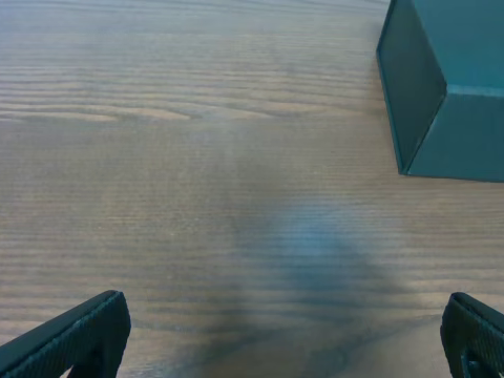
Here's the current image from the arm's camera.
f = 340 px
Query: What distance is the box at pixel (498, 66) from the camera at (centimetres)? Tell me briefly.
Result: Depth: 21.5cm.
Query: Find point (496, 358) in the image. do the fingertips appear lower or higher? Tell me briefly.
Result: In the image, the fingertips appear higher than point (496, 358).
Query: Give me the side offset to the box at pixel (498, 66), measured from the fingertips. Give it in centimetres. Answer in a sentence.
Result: My estimate is 13.8cm to the right.
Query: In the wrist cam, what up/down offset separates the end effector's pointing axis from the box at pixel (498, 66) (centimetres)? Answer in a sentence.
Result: Go 4.8cm up.
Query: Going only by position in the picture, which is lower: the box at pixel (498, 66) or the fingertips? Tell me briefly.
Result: The fingertips are lower in the picture.
